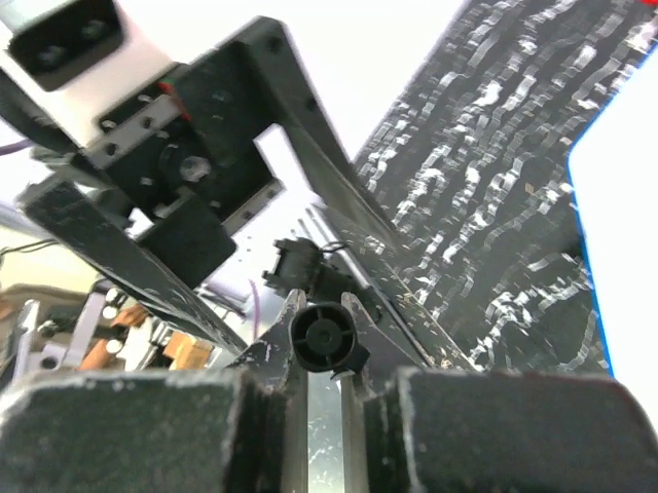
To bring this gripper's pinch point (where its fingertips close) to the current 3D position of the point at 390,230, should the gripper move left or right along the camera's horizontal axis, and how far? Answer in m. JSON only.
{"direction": "right", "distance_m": 0.030}

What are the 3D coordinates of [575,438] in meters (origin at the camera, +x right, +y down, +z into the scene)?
(0.019, 0.015, 0.031)

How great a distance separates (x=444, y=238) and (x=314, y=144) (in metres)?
0.383

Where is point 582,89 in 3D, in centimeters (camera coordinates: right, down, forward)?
(29.2, -18.9, 46.5)

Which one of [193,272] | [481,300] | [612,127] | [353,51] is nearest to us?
[193,272]

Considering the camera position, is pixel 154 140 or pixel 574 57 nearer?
pixel 154 140

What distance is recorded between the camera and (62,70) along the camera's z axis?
154mm

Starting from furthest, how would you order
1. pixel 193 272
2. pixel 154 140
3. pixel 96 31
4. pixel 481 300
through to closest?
pixel 481 300, pixel 193 272, pixel 154 140, pixel 96 31

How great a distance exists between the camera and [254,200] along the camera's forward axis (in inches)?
9.45

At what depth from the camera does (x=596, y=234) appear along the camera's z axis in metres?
0.349

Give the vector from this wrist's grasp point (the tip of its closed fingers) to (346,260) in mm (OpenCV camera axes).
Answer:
(25, -3, 540)

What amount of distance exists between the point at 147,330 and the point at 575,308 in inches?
51.55

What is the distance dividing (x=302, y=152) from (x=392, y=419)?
0.586ft

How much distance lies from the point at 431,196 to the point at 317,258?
7.60 inches

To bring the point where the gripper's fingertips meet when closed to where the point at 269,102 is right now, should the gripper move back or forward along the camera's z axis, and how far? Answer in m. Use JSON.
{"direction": "forward", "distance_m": 0.048}

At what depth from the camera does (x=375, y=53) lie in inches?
30.33

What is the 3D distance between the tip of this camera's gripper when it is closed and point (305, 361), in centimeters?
6.1

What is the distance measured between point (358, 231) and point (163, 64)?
552 millimetres

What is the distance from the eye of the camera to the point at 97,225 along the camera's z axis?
0.163 meters

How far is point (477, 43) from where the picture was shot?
0.663m

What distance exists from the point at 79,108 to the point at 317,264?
42.1 cm

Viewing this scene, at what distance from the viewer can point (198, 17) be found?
26.27 inches

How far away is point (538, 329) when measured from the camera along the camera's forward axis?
0.392m

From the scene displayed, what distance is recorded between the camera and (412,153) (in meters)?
0.679

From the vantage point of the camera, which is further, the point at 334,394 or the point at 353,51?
the point at 353,51

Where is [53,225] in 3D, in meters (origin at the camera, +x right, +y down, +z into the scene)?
(-0.108, -0.010, 0.154)

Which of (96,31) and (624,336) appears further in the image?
(624,336)
